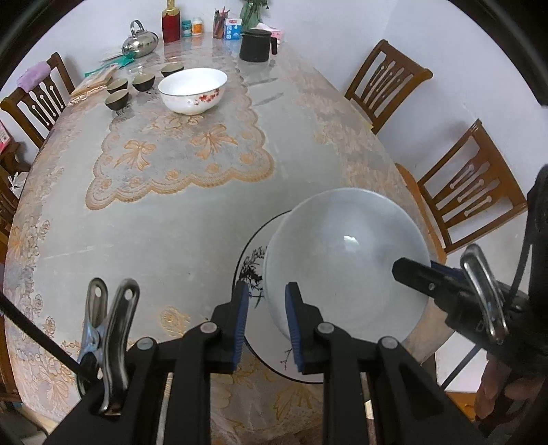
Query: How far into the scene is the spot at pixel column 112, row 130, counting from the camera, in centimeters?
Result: 29.5 cm
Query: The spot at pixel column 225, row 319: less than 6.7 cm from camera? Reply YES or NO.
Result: NO
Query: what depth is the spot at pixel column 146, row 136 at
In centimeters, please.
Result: 29.5 cm
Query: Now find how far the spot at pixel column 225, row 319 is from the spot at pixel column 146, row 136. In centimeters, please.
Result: 35.0 cm
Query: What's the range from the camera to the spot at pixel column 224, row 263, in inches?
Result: 9.1 in
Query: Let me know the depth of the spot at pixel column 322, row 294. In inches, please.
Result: 6.0 in
